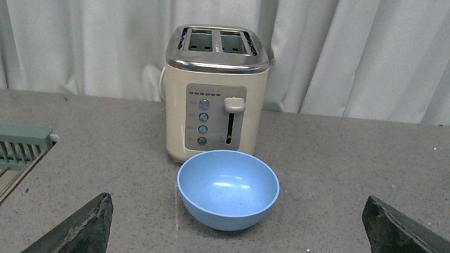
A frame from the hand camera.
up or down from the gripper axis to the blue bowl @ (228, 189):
down
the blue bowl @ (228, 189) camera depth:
46 cm
